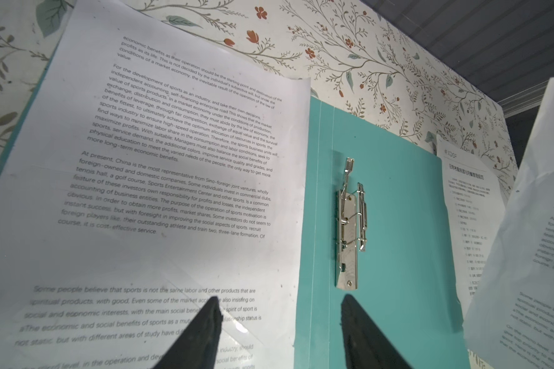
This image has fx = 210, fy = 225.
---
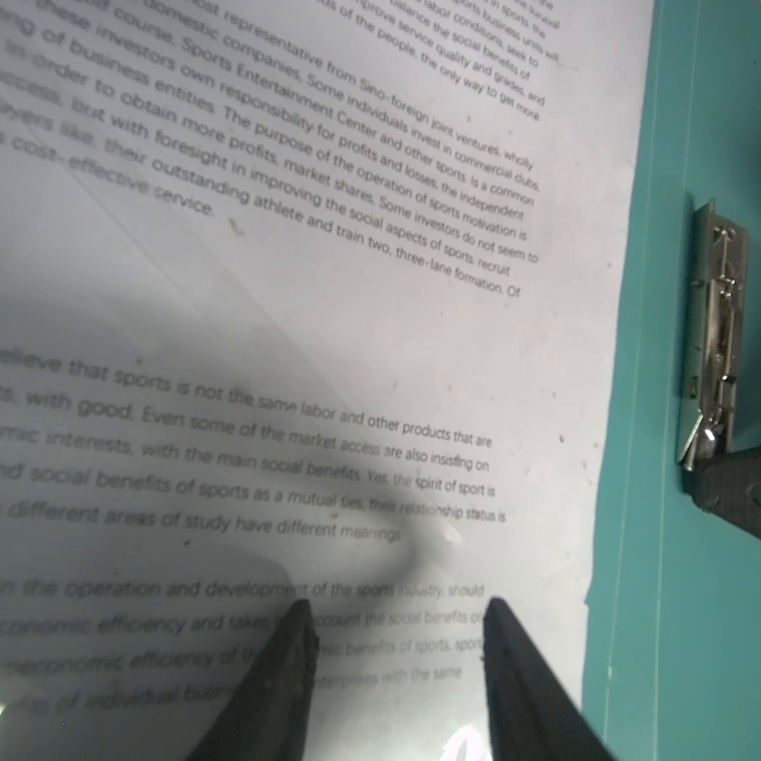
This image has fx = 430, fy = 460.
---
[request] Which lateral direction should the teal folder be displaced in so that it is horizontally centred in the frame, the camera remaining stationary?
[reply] left
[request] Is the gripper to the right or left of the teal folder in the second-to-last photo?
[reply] left
